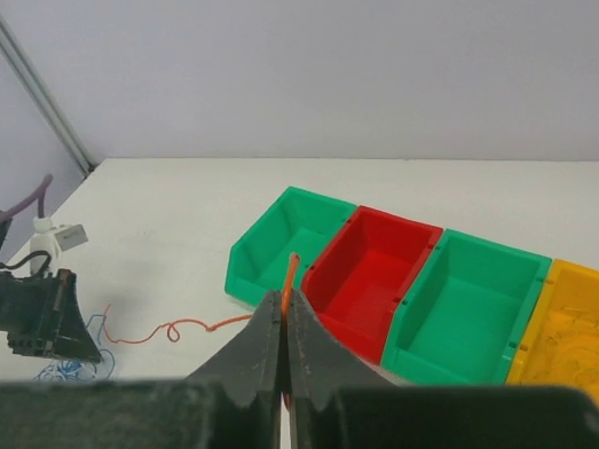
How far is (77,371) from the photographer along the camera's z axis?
1.958 ft

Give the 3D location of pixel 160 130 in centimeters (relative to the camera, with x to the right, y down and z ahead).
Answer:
(-28.6, -19.4, 92.2)

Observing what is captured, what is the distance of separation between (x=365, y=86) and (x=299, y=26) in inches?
5.39

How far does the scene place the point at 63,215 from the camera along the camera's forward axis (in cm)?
89.8

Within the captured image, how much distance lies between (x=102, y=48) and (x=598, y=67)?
0.798 m

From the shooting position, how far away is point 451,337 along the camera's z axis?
52.2cm

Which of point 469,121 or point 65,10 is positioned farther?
point 65,10

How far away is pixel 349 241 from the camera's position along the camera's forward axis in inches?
23.41

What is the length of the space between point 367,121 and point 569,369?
1.560 feet

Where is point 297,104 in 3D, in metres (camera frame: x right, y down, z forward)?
(-0.004, -0.207, 0.784)

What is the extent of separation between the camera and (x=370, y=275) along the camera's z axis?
0.614m

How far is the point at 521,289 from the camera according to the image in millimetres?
524

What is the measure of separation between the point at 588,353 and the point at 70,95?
0.999 m

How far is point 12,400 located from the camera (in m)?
0.032

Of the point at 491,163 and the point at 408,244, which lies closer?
the point at 408,244

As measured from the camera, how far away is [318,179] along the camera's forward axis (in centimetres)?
80.2

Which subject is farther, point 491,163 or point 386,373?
point 491,163
